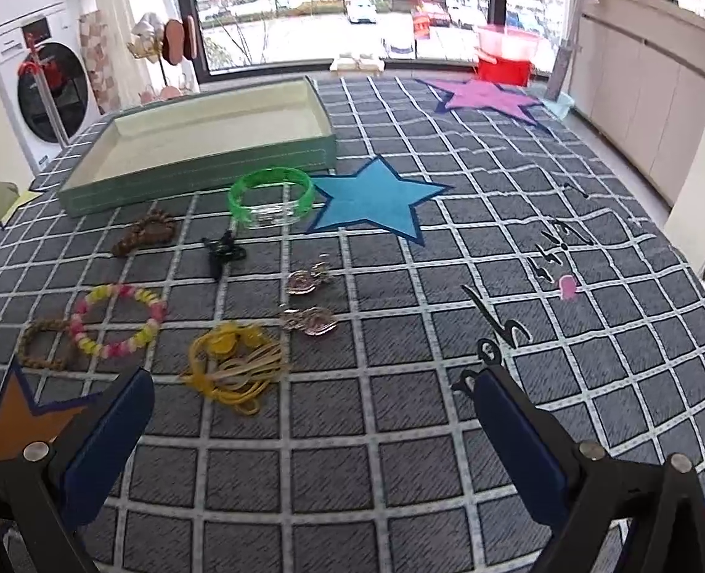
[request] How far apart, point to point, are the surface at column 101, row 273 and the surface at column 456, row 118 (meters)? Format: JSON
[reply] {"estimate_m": 0.433}
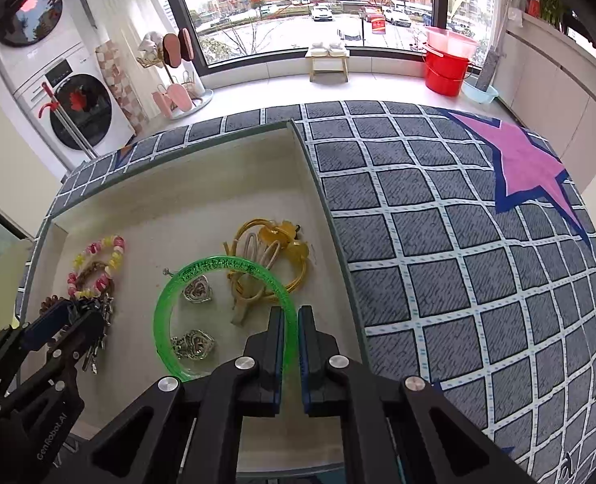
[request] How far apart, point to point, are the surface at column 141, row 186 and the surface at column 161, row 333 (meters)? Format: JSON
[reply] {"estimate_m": 0.136}
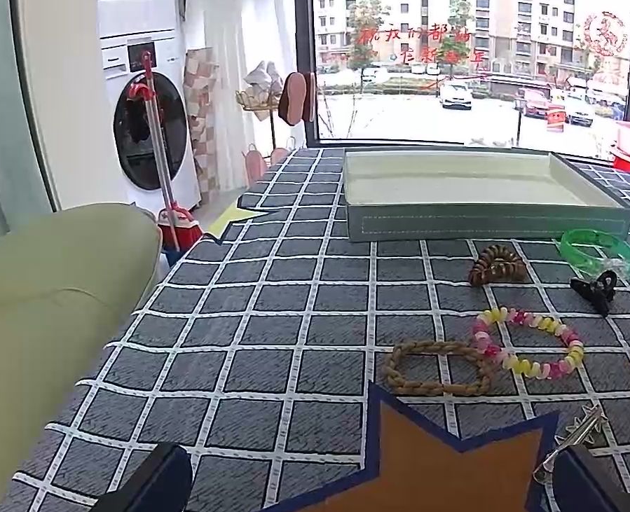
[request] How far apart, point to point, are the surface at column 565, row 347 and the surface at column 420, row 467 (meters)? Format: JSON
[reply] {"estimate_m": 0.133}
